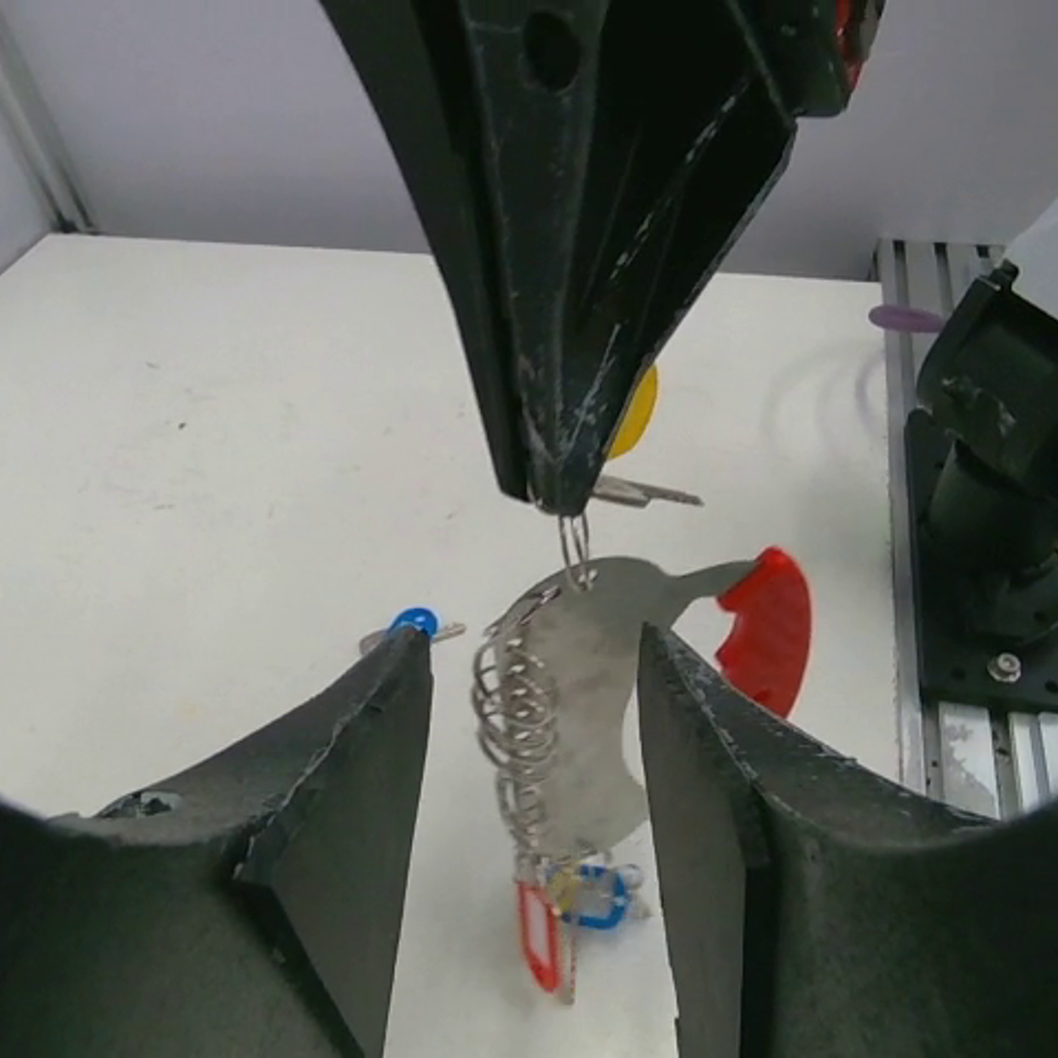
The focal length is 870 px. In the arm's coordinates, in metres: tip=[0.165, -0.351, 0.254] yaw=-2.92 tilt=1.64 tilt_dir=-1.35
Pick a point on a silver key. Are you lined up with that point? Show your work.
Silver key: at (455, 629)
Where the gripper would land if it went straight down: (587, 1023)
Offset right in the picture: about -0.063 m
Offset up in the picture: about 0.179 m
Picture right, in the arm's axes = (cos(yaw), sin(yaw)) = (cos(-2.92), sin(-2.92)) = (-0.976, -0.220)
Picture up, in the arm's axes = (-sin(yaw), cos(yaw)) = (0.220, -0.976)
Move = offset right * picture right + offset up * picture up = -0.063 * (-0.976, -0.220) + 0.179 * (0.220, -0.976) = (0.101, -0.161) m
Goal = tip + move = (0.165, -0.351) + (0.101, -0.161) = (0.266, -0.512) m
Length of the move = sqrt(0.101^2 + (-0.161)^2) = 0.190 m
Lined up (within 0.02 m)? 0.190 >= 0.02, so no
